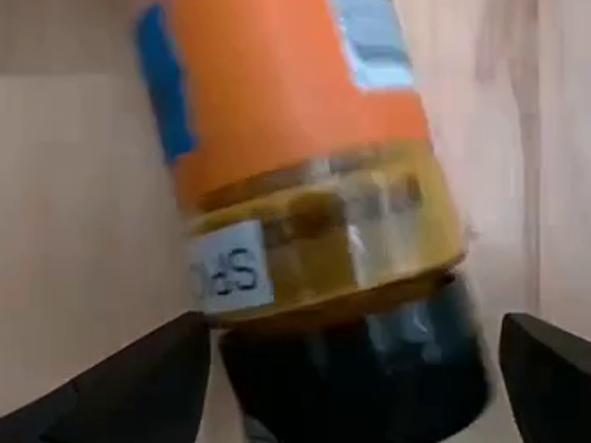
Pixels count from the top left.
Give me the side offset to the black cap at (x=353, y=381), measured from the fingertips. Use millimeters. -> From here, 4 millimeters left.
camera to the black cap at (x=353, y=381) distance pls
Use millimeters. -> I'd estimate 83 millimeters.
